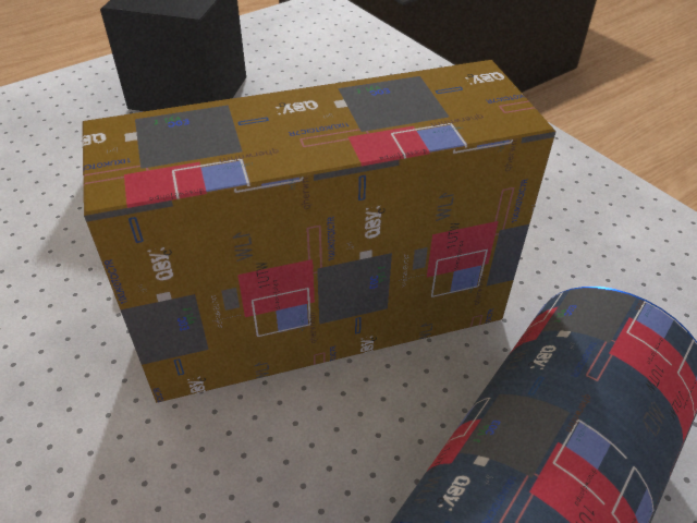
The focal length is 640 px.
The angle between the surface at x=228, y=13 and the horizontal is 90°.
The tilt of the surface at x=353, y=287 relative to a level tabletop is 90°.
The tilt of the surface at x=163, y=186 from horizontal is 0°.
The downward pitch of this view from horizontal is 46°.
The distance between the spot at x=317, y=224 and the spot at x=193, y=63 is 0.213 m.
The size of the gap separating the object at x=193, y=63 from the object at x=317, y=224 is 0.150 m.
